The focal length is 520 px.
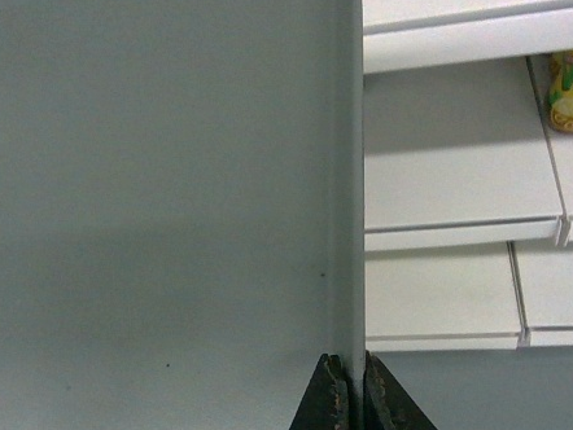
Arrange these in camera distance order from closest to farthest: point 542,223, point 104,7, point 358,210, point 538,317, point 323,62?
1. point 358,210
2. point 323,62
3. point 104,7
4. point 542,223
5. point 538,317

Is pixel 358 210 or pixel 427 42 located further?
pixel 427 42

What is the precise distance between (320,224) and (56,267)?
68mm

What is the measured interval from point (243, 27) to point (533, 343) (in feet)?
2.691

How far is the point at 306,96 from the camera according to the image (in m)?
0.134

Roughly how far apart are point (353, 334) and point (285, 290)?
2.6 centimetres

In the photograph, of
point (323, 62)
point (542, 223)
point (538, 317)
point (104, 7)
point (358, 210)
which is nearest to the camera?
point (358, 210)

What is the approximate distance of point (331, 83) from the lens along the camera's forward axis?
136 mm

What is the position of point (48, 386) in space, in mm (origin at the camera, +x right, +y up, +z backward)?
(-55, -40, -120)

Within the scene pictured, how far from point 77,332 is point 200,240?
37mm

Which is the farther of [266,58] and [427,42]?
[427,42]

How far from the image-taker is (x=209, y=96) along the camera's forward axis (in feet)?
0.466

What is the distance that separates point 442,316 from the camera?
0.832 m

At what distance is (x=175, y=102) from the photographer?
14.4 cm

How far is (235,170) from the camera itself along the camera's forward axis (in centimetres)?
13.1

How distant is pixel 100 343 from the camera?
0.120 meters

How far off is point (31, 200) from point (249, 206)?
2.50 inches

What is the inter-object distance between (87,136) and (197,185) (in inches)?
1.55

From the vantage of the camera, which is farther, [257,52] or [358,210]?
[257,52]

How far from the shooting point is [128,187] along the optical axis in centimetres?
13.7

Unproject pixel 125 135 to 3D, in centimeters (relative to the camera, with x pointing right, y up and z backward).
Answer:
(-4.4, 2.1, -14.4)

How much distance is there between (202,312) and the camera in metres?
0.117

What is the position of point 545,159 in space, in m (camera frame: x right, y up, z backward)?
(0.318, 0.067, -0.638)
